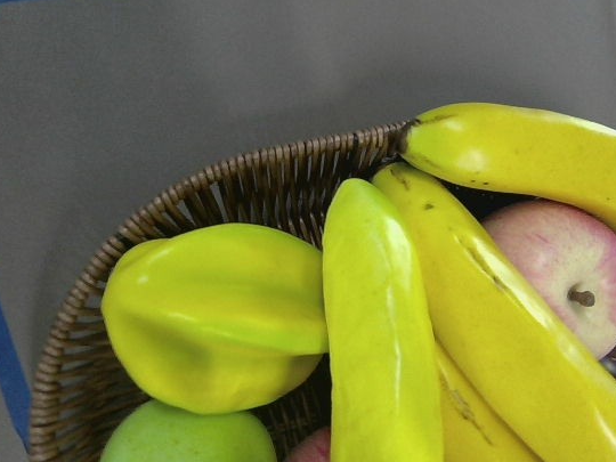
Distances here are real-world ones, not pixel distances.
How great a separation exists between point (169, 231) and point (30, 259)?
6.8cm

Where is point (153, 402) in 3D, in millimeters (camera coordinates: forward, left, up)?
(214, 61, -68)

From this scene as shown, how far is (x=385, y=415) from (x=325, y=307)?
45 millimetres

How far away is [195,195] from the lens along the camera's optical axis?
21.2 centimetres

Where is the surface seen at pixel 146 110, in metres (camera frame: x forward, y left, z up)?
(0.241, 0.073, 0.055)

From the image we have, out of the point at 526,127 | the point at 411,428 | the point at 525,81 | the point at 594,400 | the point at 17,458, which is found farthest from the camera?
the point at 525,81

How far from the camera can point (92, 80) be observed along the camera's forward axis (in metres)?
0.233

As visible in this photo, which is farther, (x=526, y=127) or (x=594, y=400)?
(x=526, y=127)

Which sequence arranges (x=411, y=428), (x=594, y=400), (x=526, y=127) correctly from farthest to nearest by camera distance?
(x=526, y=127)
(x=594, y=400)
(x=411, y=428)

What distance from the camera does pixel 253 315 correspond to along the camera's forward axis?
18.5 cm

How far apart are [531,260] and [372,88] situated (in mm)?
120

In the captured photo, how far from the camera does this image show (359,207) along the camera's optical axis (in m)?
0.193

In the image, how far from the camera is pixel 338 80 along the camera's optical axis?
0.876 feet

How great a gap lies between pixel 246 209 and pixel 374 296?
8.3 cm

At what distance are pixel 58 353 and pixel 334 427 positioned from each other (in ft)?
0.348

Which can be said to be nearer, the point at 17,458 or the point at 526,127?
the point at 526,127

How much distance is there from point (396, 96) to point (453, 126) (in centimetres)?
7.9

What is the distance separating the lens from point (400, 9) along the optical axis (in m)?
0.274

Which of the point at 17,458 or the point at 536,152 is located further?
the point at 17,458

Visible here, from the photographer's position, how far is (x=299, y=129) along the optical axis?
0.863 feet

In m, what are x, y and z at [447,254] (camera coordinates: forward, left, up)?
(0.202, -0.054, -0.009)

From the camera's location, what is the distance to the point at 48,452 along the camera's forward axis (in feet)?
0.661

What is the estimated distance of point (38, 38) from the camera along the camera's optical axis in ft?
0.738
